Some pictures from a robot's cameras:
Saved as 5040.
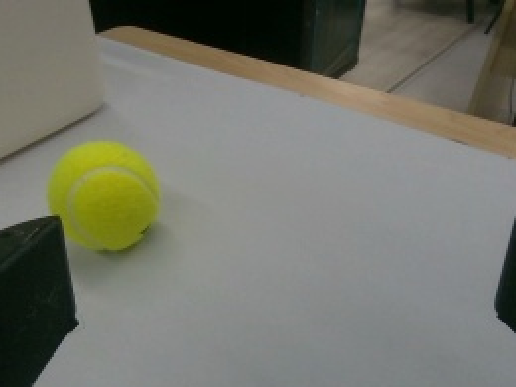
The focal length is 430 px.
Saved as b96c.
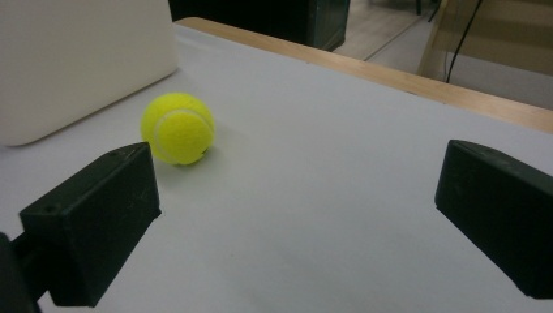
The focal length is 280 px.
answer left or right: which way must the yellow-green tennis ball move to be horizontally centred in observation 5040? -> Right.
